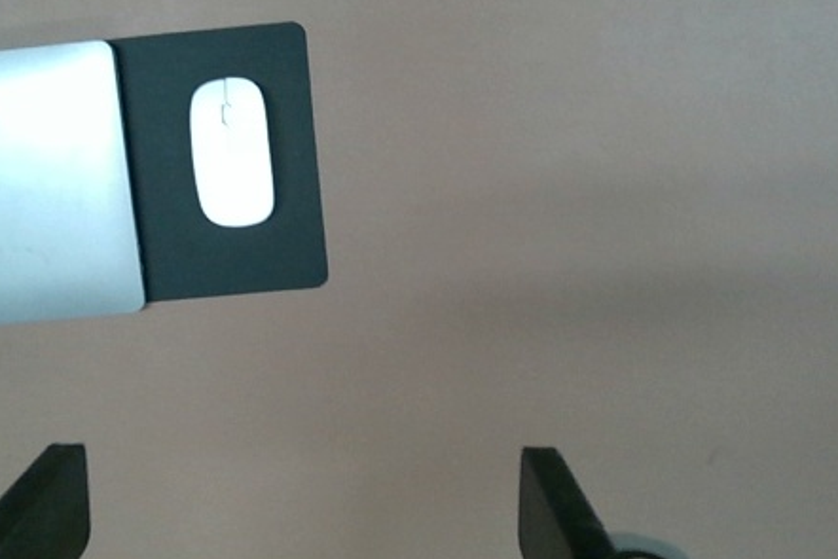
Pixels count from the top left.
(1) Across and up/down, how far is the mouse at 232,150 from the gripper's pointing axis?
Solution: Move the gripper 0.080 metres to the left and 0.070 metres up.
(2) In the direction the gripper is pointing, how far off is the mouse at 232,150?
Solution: About 0.405 metres, forward only.
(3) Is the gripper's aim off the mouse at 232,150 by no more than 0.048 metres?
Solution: no
